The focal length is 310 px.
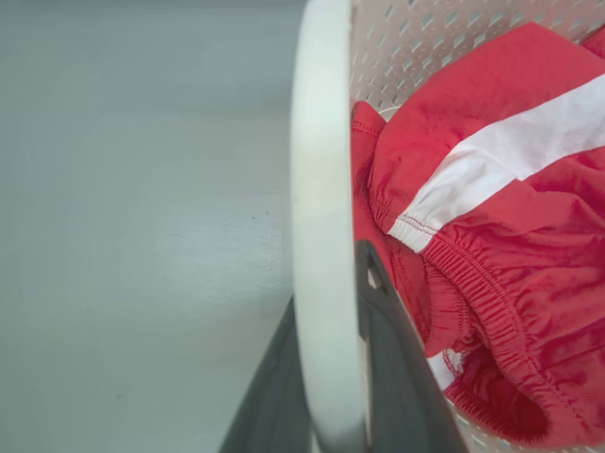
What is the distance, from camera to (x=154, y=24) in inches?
9.41

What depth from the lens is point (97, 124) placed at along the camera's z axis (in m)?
0.229

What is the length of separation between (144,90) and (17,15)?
11.4cm

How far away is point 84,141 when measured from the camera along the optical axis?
227mm

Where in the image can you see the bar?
(322, 189)

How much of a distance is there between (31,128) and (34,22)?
0.272ft

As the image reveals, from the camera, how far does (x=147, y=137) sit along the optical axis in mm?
227

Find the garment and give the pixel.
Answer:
(542,252)

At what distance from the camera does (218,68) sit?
23.2 centimetres

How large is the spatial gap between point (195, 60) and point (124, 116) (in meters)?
0.064

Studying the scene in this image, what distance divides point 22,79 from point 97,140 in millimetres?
76

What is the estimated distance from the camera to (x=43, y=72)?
0.774 ft

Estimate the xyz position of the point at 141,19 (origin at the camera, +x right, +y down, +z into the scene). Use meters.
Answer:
(-0.117, -0.152, 0.239)

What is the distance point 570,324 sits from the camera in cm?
11.6

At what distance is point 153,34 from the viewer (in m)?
0.239

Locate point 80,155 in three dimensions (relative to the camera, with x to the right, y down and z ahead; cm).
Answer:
(-14.9, -4.8, 22.4)
